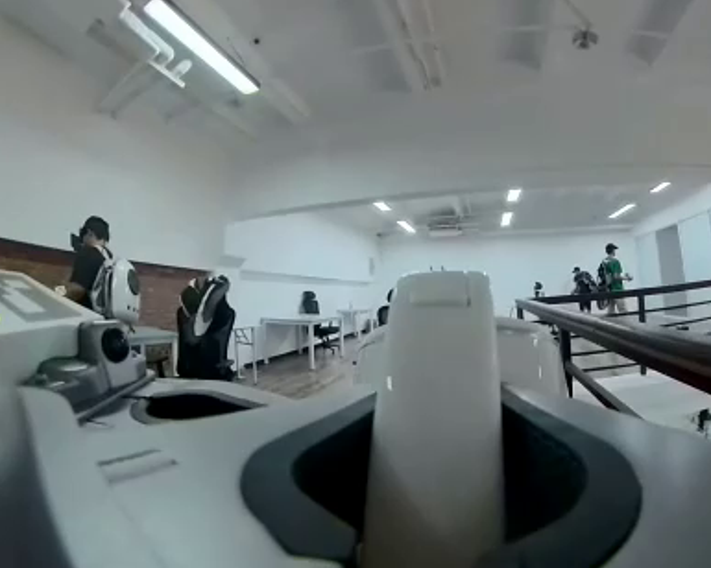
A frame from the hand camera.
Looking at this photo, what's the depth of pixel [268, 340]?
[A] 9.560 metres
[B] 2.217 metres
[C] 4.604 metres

[C]

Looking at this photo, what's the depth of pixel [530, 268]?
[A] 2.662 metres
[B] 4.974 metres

[B]

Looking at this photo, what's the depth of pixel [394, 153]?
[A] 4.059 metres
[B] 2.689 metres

[B]

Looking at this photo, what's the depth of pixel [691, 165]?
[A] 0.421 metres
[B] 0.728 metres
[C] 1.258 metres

[C]

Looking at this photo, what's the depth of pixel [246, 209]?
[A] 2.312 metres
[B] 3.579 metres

[B]

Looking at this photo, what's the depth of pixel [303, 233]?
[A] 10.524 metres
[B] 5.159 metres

[B]

